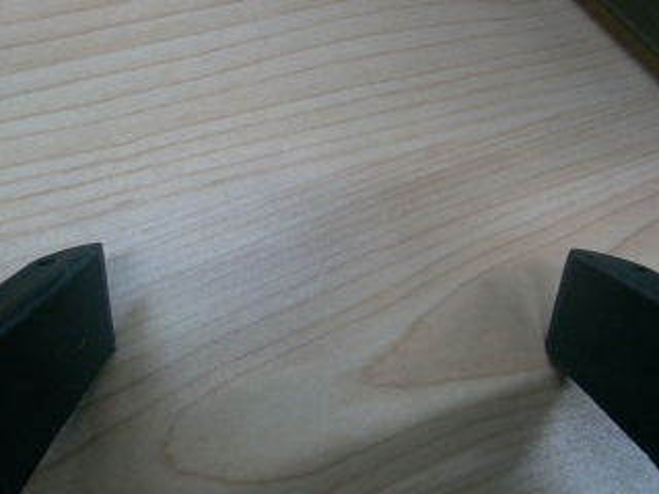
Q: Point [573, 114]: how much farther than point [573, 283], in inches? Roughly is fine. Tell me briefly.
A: Something like 2 in.
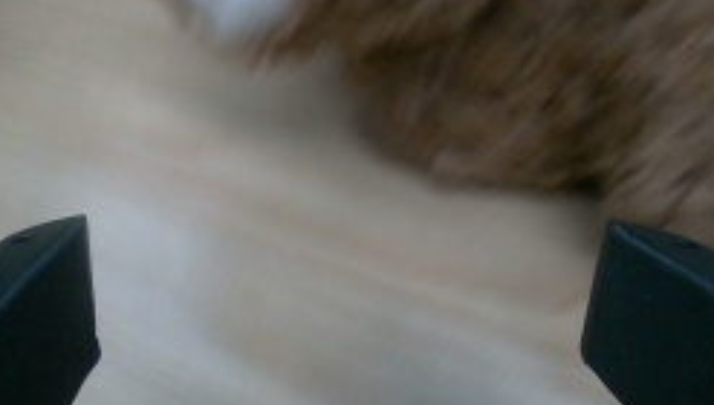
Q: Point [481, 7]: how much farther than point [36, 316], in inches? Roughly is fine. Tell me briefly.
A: Something like 4 in.
